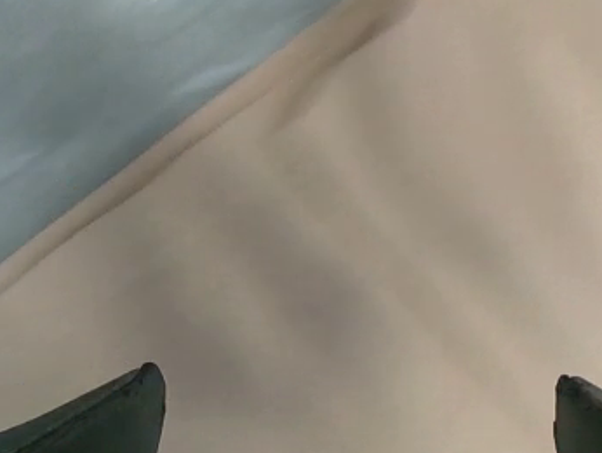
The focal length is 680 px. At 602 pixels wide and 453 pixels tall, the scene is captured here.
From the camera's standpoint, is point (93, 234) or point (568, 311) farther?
point (568, 311)

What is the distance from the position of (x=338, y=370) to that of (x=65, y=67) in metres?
0.14

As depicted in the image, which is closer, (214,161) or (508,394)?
(214,161)

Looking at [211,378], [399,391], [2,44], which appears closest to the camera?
[2,44]

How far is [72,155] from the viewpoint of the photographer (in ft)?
0.68

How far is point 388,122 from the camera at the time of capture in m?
0.23

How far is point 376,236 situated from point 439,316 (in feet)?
0.15

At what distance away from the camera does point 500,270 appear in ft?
0.86

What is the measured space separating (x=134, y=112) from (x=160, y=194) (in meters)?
0.03

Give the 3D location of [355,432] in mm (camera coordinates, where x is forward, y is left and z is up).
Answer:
(264, -22, -82)

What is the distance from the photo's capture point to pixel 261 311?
237mm

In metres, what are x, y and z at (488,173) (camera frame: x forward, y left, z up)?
(0.248, -0.069, 0.019)

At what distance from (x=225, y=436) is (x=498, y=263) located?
123mm

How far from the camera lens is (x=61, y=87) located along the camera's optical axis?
0.660 feet

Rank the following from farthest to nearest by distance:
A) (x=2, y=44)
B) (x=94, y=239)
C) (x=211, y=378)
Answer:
(x=211, y=378) → (x=94, y=239) → (x=2, y=44)

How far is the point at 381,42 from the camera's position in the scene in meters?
0.22

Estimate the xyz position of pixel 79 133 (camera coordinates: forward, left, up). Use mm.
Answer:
(206, 62, 26)

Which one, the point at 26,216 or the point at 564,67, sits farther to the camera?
the point at 564,67

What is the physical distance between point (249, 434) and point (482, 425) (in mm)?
104

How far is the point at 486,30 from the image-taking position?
0.762 feet

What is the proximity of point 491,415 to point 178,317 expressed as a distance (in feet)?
0.47

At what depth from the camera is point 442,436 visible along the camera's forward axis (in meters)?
0.28

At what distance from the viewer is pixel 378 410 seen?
0.868 ft
